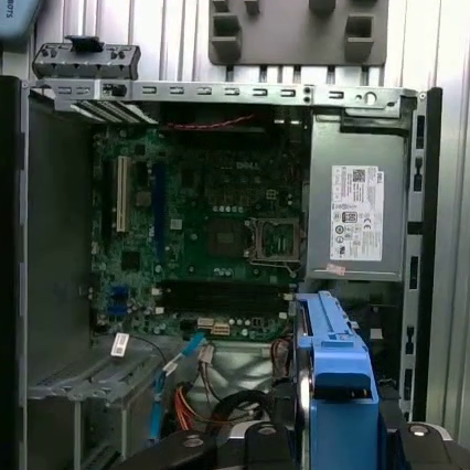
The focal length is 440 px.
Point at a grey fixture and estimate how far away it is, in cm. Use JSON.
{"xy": [300, 21], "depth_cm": 49.9}
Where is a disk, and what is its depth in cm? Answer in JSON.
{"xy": [339, 403], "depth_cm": 13.4}
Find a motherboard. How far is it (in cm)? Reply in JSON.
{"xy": [213, 225], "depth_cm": 50.4}
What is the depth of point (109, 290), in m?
0.509
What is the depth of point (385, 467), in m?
0.121
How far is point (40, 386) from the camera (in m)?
0.384
